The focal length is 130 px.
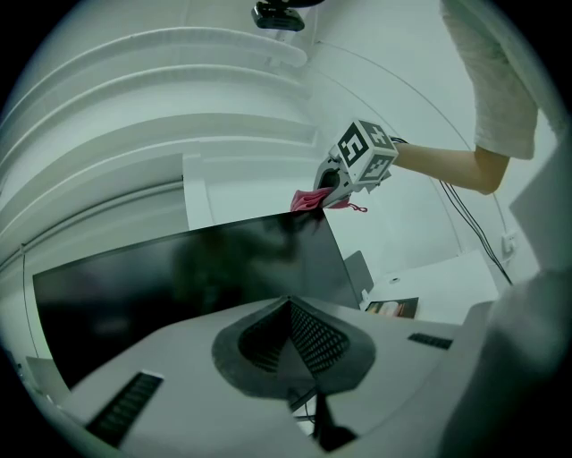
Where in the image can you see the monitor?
(179, 278)

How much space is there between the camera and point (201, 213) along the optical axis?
0.489m

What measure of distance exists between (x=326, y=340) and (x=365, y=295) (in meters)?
0.663

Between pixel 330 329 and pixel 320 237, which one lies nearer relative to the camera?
pixel 330 329

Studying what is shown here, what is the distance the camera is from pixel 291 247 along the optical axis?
0.239 meters

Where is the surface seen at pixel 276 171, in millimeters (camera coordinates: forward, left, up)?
(765, 59, 341)

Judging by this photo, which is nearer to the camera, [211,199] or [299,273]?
[299,273]

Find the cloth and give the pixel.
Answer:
[310, 199]

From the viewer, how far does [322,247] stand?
273 mm

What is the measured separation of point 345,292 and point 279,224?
208 millimetres

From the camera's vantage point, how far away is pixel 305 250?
0.822 feet

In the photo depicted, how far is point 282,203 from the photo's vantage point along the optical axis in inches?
28.08

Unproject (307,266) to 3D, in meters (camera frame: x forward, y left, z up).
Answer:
(0.242, -0.038, -0.070)

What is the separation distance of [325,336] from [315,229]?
22.7 cm

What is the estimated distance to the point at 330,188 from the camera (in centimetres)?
28.7

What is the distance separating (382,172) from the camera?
0.564ft

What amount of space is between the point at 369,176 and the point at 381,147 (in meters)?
0.049

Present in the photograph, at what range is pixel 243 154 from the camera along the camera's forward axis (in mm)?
707

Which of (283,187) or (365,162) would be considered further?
(283,187)
